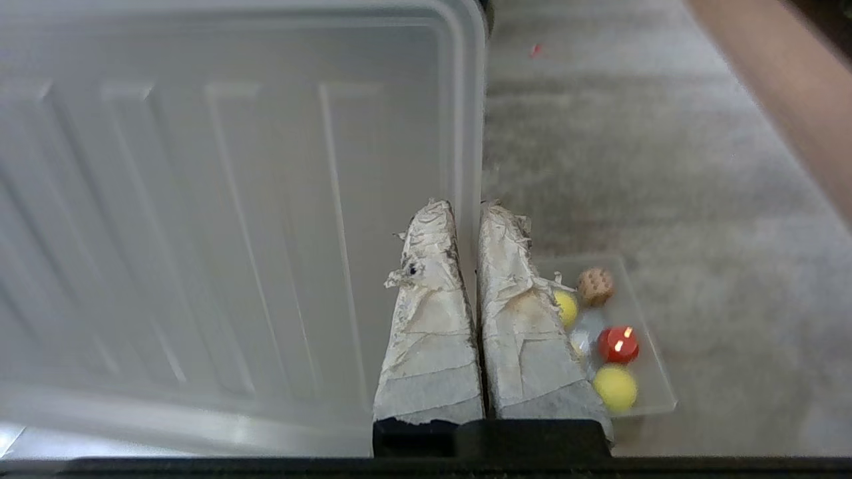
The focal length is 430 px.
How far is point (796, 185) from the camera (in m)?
0.931
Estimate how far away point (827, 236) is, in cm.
86.3
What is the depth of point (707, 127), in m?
1.035
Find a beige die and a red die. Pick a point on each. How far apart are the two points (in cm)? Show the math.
Beige die: at (595, 285), depth ≈ 74.2 cm
Red die: at (618, 344), depth ≈ 68.6 cm
Offset in the image plane ≈ 9.0 cm
Depth offset = 74.2 - 68.6 = 5.6 cm
Distance = sqrt(offset in the image plane^2 + depth offset^2) = sqrt(9.0^2 + 5.6^2) = 10.6 cm
